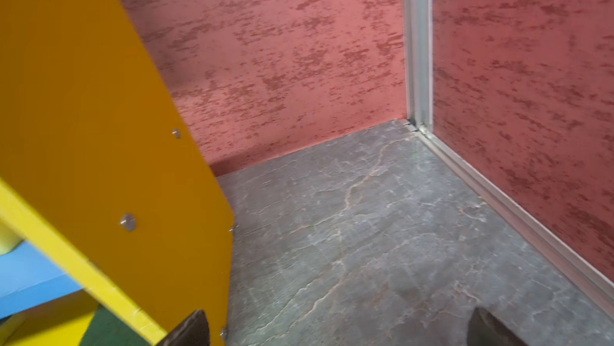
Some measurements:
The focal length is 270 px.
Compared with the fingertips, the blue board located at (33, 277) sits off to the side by 15 cm left.
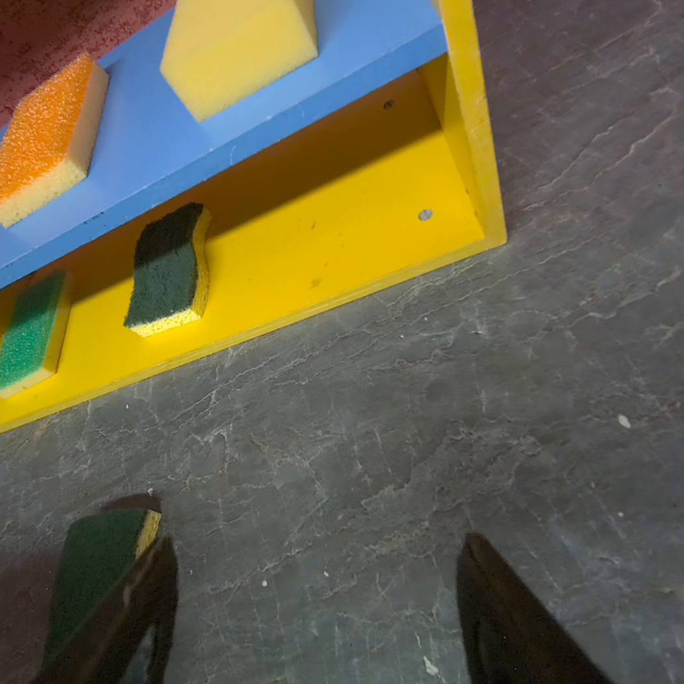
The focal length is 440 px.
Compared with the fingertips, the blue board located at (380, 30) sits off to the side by 3 cm right.
